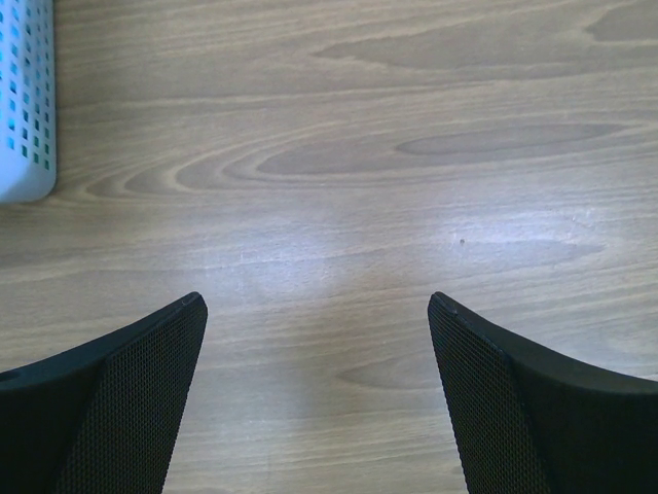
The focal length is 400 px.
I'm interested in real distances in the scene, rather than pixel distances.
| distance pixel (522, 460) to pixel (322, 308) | 19.6 cm |
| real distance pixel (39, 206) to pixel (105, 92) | 9.2 cm |
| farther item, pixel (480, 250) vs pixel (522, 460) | Pixel (480, 250) |
